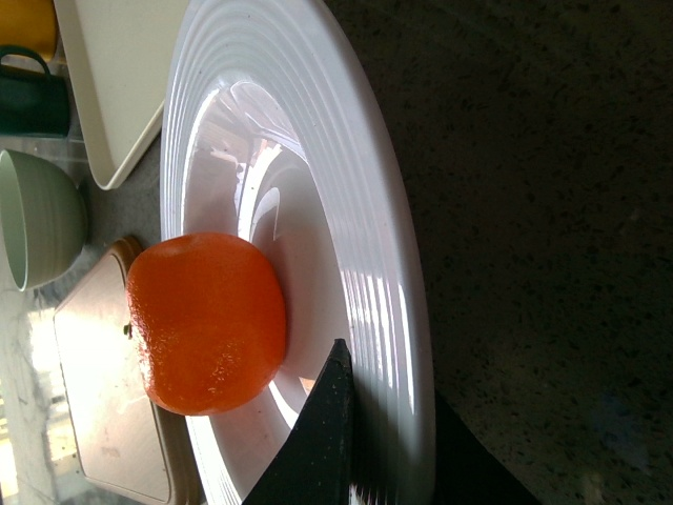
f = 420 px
Relative to the camera, point 578,47 sits at a depth of 10 cm.
The actual distance between point 578,47 and point 373,275 is close to 8 cm.
Relative to the camera, point 519,420 is deeper than point 352,121 by 6 cm.
Point 352,121 lies at a distance from point 533,374 of about 9 cm.
Point 201,362 is at a depth of 14 cm.
As far as I can tell, point 457,109 is 12 cm from the camera.
